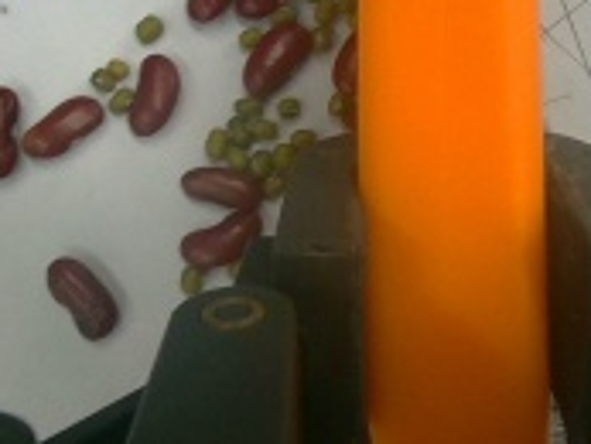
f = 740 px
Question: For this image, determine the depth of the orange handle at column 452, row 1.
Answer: Roughly 7 centimeters from the viewpoint.

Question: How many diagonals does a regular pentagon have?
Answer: A regular pentagon has five diagonals.

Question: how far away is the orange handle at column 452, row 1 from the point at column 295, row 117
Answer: Roughly 7 centimeters.

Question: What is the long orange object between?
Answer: The dark gripper jaws.

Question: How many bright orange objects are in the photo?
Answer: There is one bright orange object.

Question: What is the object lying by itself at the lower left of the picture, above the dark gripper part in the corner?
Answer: It is a dark red kidney bean.

